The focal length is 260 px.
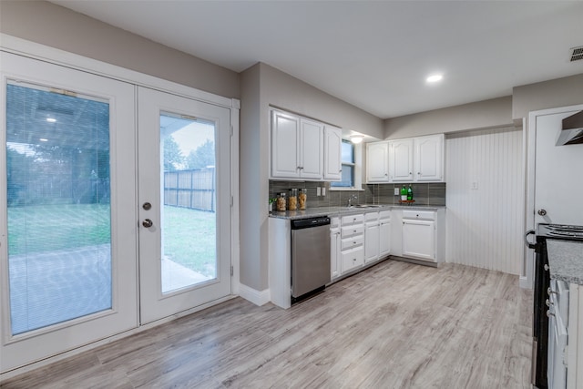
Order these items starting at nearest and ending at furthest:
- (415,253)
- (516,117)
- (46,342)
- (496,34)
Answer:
(46,342) < (496,34) < (516,117) < (415,253)

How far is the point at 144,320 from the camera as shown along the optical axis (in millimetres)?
2285

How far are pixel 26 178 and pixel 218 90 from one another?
1754 mm

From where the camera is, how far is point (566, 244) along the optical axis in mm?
1438

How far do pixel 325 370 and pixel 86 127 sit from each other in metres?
2.51

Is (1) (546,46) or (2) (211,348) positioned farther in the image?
(1) (546,46)

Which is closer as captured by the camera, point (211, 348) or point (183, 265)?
point (211, 348)

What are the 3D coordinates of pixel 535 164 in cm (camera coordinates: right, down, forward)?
(287, -35, 306)

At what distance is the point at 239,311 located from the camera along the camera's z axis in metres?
2.62

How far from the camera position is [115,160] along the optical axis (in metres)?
2.12

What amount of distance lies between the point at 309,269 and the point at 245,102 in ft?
6.47

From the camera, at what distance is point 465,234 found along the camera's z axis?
4258 mm

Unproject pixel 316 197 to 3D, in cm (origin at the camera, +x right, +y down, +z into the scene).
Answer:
(39, 4, 402)

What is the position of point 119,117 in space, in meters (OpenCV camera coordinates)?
(-1.42, -0.64, 2.14)

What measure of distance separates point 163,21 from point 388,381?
10.1 ft

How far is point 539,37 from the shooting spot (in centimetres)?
226

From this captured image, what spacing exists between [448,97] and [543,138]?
1215mm

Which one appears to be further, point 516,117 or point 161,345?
point 516,117

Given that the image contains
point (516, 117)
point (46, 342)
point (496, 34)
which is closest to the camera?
point (46, 342)

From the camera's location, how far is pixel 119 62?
2139 mm

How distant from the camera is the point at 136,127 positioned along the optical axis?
2227mm

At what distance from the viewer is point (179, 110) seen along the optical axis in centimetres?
250

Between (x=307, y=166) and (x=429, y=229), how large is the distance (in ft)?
7.49
